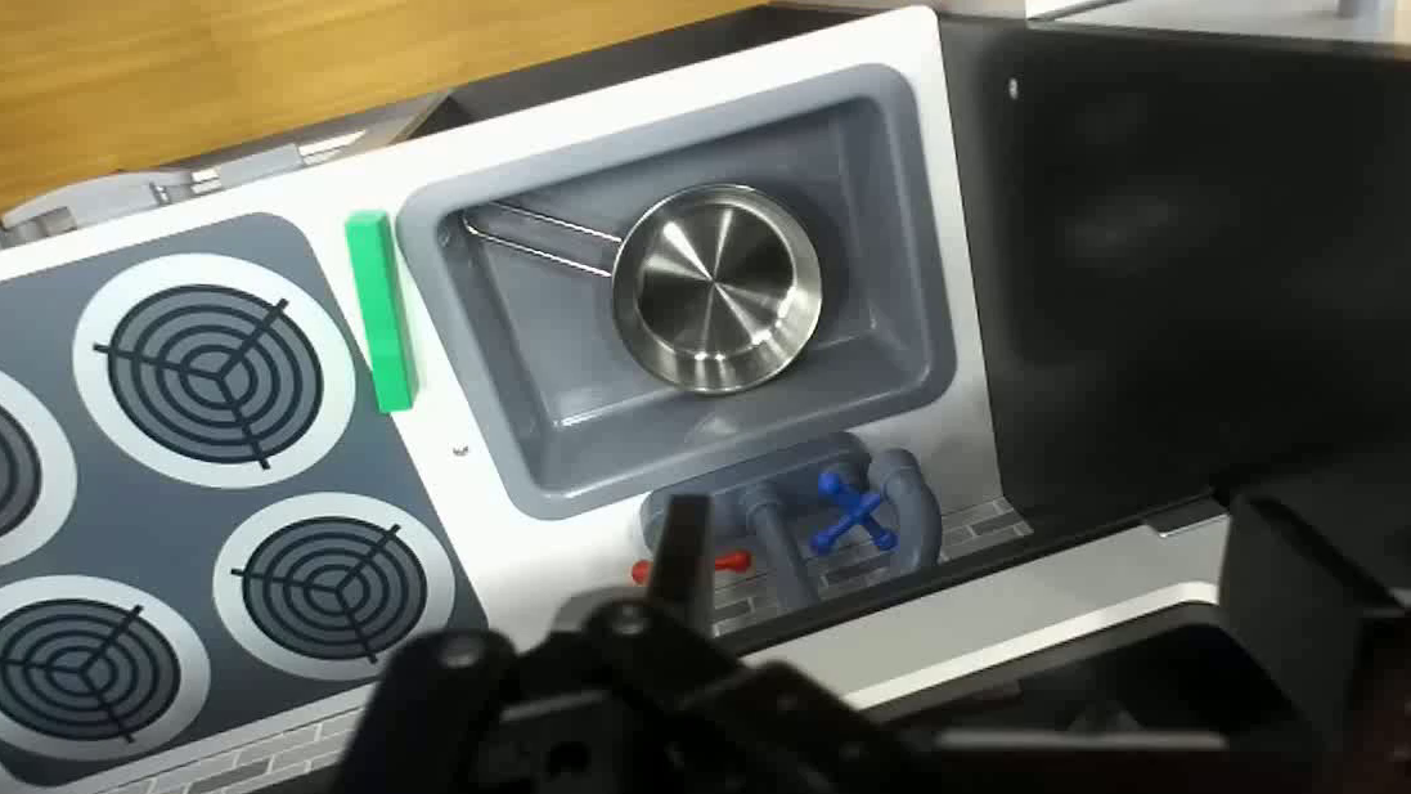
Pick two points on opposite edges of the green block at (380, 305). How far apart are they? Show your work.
True size ≈ 9.5 cm
Edges: (365, 211), (398, 410)
Apparent size = √((398 - 365)² + (410 - 211)²) = 202 px
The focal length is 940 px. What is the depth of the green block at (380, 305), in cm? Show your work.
Depth = focal length · true size / apparent size = 940 · 9.5 / 202 = 44.2 cm
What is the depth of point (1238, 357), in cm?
32.2
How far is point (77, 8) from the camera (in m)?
0.785
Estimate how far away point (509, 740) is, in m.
0.106
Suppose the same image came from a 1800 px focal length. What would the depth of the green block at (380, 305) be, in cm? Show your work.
Depth = focal length · true size / apparent size = 1800 · 9.5 / 202 = 84.7 cm
